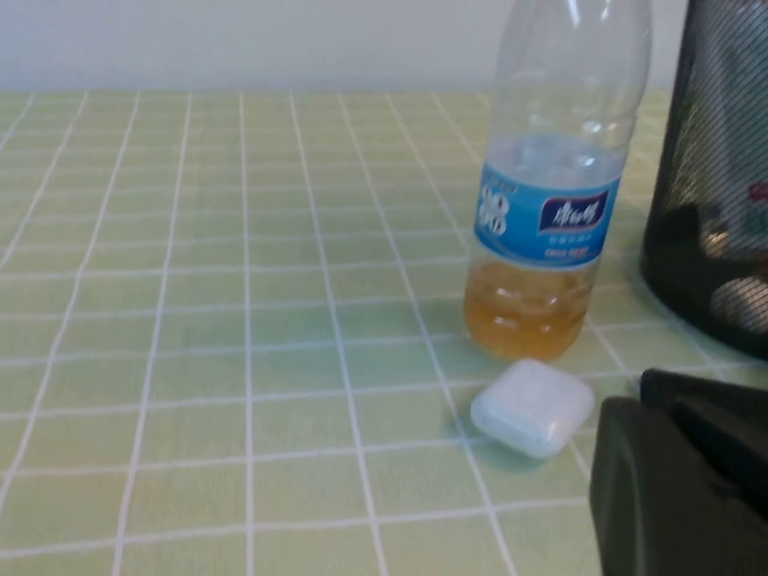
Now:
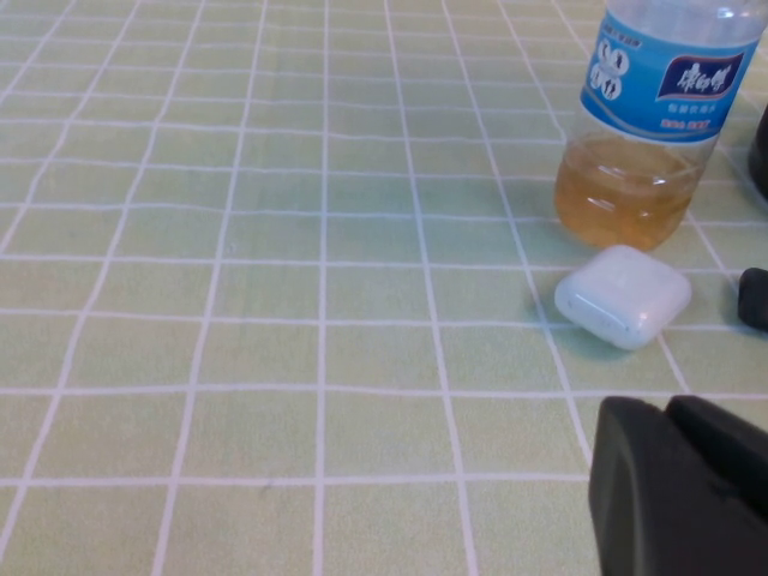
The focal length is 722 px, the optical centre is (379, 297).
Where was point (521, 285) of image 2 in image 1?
[440, 402]
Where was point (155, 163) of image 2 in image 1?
[79, 313]
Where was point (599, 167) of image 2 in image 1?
[499, 291]
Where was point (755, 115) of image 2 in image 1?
[641, 219]
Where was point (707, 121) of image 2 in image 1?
[586, 248]
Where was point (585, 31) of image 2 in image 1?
[483, 153]
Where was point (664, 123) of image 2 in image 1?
[547, 252]
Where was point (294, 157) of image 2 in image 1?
[217, 294]
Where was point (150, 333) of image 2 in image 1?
[76, 488]
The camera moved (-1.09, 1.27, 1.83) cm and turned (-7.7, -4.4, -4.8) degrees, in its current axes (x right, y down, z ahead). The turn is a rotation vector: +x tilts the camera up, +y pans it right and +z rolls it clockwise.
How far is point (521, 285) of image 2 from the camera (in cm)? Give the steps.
In image 1: (440, 402)
Lens distortion: small
With the camera's turn undone = (440, 402) rotated by (7.7, 4.4, 4.8) degrees = (490, 312)
Shift in x = 490 - 521 = -31 px
Pixels from centre = 490 - 379 = 111 px
Depth = (focal length · move right - pixels from centre · move ahead) / shift = (722 · (-1.09) - 111 · 1.83) / (-31) = (-786.98 - 203.13) / (-31) = -990.11 / (-31) = 31.9 cm
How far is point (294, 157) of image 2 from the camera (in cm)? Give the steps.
In image 1: (217, 294)
Lens distortion: small
With the camera's turn undone = (217, 294) rotated by (7.7, 4.4, 4.8) degrees = (278, 186)
Shift in y = 186 - 157 = 29 px
Pixels from centre = 186 - 297 = -111 px
Depth = (focal length · move down - pixels from centre · move ahead) / shift = (722 · 1.27 - (-111) · 1.83) / 29 = (916.94 - (-203.13)) / 29 = 1120.07 / 29 = 38.6 cm
